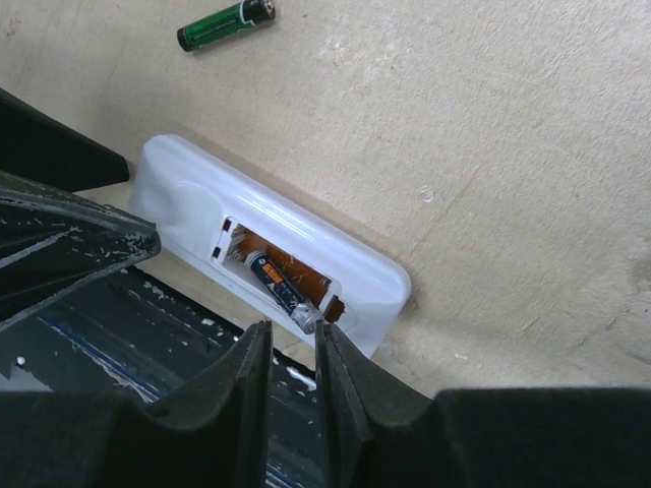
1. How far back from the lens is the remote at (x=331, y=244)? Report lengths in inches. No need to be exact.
7
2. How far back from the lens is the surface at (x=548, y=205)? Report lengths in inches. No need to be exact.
6
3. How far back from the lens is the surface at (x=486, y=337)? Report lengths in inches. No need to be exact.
7
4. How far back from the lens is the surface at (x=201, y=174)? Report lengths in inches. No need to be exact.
7
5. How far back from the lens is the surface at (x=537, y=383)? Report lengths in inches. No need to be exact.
7
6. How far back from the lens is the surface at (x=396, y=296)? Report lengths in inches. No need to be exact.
7
